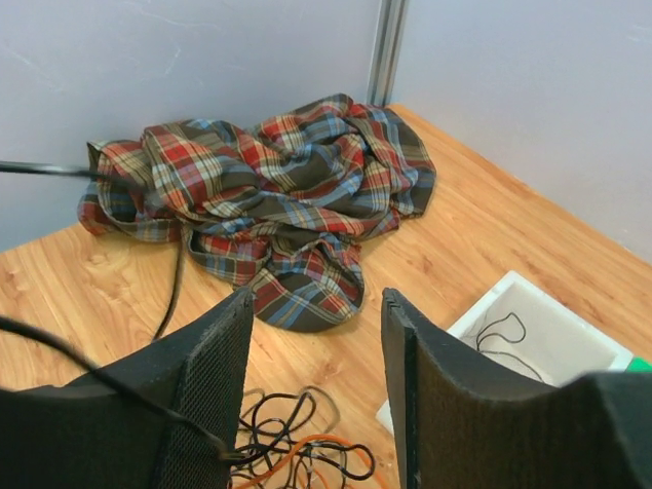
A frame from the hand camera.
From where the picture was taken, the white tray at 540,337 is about 16in away.
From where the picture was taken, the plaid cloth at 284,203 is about 18in away.
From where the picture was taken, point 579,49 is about 20in away.
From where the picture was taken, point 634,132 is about 20in away.
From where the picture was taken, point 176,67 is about 21in away.
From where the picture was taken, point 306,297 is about 18in away.
